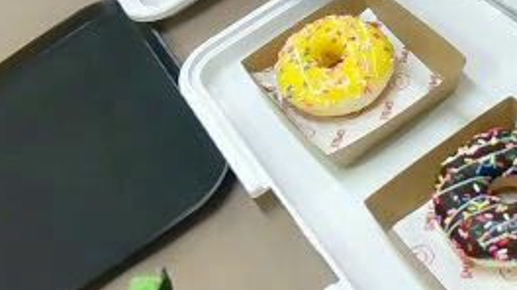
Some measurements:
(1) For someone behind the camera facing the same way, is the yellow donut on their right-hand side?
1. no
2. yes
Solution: 2. yes
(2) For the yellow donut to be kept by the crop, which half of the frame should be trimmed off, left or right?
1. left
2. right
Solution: 1. left
